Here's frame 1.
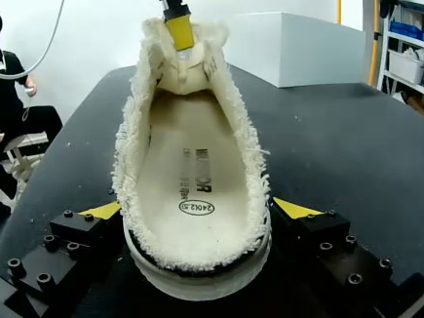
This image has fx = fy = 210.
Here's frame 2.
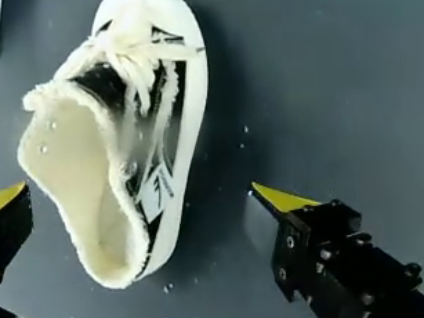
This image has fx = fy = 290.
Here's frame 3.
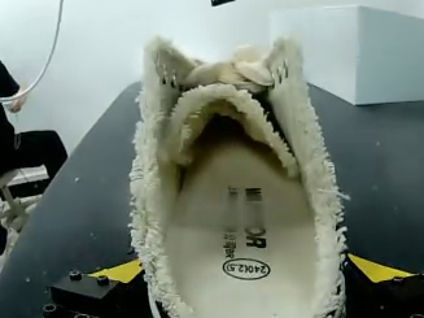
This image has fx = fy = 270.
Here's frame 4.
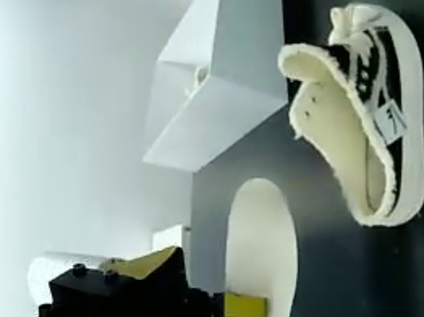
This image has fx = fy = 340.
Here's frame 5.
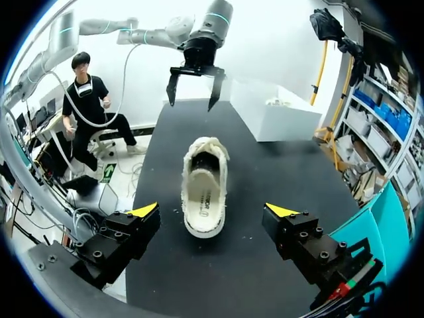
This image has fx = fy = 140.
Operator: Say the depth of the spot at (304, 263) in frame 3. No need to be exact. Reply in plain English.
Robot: The spot at (304, 263) in frame 3 sits 9 cm from the camera.
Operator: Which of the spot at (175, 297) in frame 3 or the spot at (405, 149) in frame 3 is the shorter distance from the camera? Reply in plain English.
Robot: When the spot at (175, 297) in frame 3 and the spot at (405, 149) in frame 3 are compared by distance to the camera, the closer is the spot at (175, 297) in frame 3.
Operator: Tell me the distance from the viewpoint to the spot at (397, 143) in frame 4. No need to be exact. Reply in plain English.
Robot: The camera depth at the spot at (397, 143) in frame 4 is 28 cm.
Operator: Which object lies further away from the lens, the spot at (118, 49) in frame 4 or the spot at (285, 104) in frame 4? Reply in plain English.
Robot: Of the spot at (118, 49) in frame 4 and the spot at (285, 104) in frame 4, the more distant from the viewpoint is the spot at (118, 49) in frame 4.
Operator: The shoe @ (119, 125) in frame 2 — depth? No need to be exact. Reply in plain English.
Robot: Looking through the camera, the shoe @ (119, 125) in frame 2 is about 15 cm away.
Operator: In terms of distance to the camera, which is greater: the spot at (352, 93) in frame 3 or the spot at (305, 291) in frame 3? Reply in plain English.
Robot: Comparing the spot at (352, 93) in frame 3 with the spot at (305, 291) in frame 3, the object at greater depth is the spot at (352, 93) in frame 3.
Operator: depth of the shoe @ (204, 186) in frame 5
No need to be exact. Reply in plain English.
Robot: The camera sees the shoe @ (204, 186) in frame 5 at a depth of 27 cm.
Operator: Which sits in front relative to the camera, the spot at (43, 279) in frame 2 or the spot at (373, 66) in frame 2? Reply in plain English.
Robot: Of the spot at (43, 279) in frame 2 and the spot at (373, 66) in frame 2, the lower depth value goes to the spot at (373, 66) in frame 2.
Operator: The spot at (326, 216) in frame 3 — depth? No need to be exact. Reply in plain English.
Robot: Looking through the camera, the spot at (326, 216) in frame 3 is about 9 cm away.
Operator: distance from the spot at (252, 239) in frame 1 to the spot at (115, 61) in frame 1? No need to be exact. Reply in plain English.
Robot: A straight line from the spot at (252, 239) in frame 1 to the spot at (115, 61) in frame 1 would be 155 cm long.
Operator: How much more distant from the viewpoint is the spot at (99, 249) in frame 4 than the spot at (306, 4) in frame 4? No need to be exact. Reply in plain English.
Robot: Compared with the spot at (306, 4) in frame 4, the spot at (99, 249) in frame 4 is farther from the lens by 102 cm.
